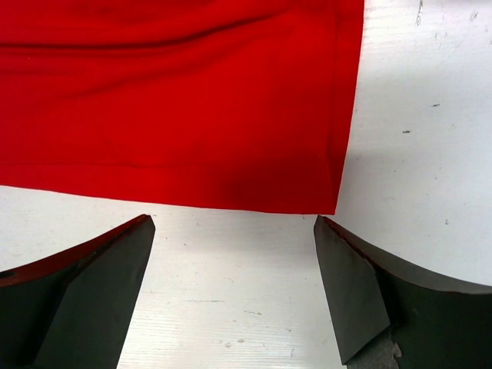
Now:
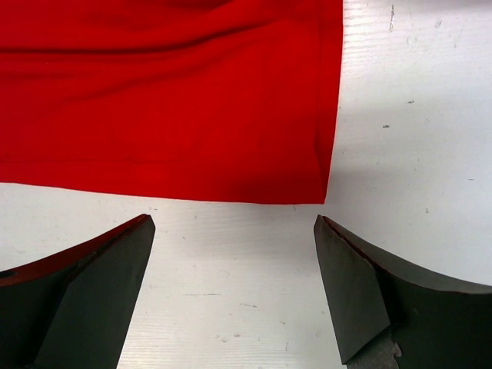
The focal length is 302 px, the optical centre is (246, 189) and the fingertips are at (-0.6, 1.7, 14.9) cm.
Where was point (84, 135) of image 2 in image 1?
[76, 137]
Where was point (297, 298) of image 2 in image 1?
[303, 307]
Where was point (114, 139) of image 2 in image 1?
[108, 141]
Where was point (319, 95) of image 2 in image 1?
[333, 97]
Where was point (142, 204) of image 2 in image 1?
[140, 209]
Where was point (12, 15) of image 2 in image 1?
out of view
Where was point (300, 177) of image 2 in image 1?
[310, 186]
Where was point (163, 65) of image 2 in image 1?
[160, 62]
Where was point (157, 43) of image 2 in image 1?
[154, 37]
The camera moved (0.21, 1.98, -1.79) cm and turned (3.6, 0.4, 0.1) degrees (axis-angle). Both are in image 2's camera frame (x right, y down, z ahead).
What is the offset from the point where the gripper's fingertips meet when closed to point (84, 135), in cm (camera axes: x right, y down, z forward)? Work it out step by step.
In image 1: (76, 137)
Lens distortion: small
Without the rotation = (76, 137) rotated by (-3.6, -0.4, -0.1) degrees = (75, 156)
Disparity in y = 156 - 135 = 21 px
Pixels from centre = 156 - 189 = -33 px
Depth = (focal length * move down - pixels from centre * move ahead) / disparity = (302 * 1.98 - (-33) * (-1.79)) / 21 = (597.96 - 59.07) / 21 = 538.89 / 21 = 25.7 cm
Right of the camera = (x - centre x) * depth / focal length = (84 - 246) * 25.7 / 302 = -13.8 cm
Down from the camera = (y - centre y) * depth / focal length = (135 - 189) * 25.7 / 302 = -4.6 cm
From the fingertips = (right, down, depth) - fingertips = (-13.8, -4.6, 25.7) - (-0.6, 1.7, 14.9) = (-13.2, -6.3, 10.8) cm
Would the fingertips close on that exact spot? no
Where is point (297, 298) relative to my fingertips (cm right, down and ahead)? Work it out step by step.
In image 1: (303, 307)
Lens distortion: small
Without the rotation = (303, 307) rotated by (-3.6, -0.4, -0.1) degrees = (303, 329)
Disparity in y = 329 - 298 = 31 px
Pixels from centre = 329 - 189 = 140 px
Depth = (focal length * move down - pixels from centre * move ahead) / disparity = (302 * 1.98 - 140 * (-1.79)) / 31 = (597.96 - (-250.6)) / 31 = 848.56 / 31 = 27.4 cm
Right of the camera = (x - centre x) * depth / focal length = (297 - 246) * 27.4 / 302 = 4.6 cm
Down from the camera = (y - centre y) * depth / focal length = (298 - 189) * 27.4 / 302 = 9.9 cm
From the fingertips = (right, down, depth) - fingertips = (4.6, 9.9, 27.4) - (-0.6, 1.7, 14.9) = (5.2, 8.2, 12.5) cm
Would the fingertips close on that exact spot? no
